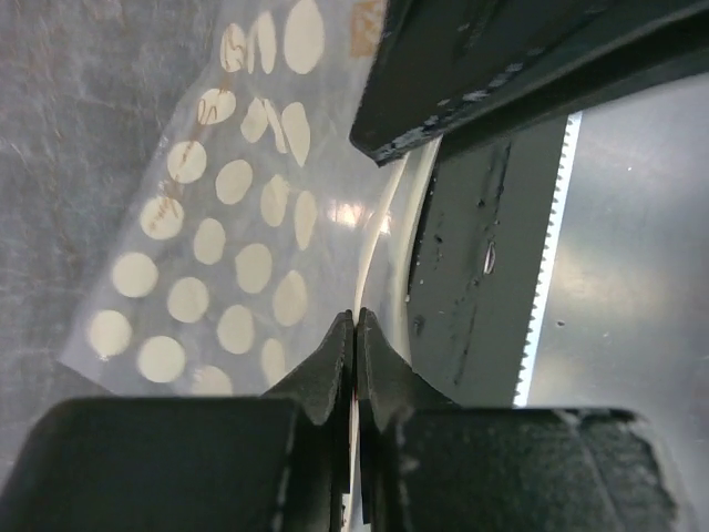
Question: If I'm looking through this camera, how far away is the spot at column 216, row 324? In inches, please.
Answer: 12.2 in

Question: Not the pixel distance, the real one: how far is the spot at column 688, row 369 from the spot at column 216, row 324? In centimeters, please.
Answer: 44.2 cm

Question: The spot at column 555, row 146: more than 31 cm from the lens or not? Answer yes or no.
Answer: yes

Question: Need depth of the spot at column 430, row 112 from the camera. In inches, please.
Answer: 3.8 in

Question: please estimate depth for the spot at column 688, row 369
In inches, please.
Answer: 16.5 in

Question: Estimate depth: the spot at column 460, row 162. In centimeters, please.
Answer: 36.8 cm

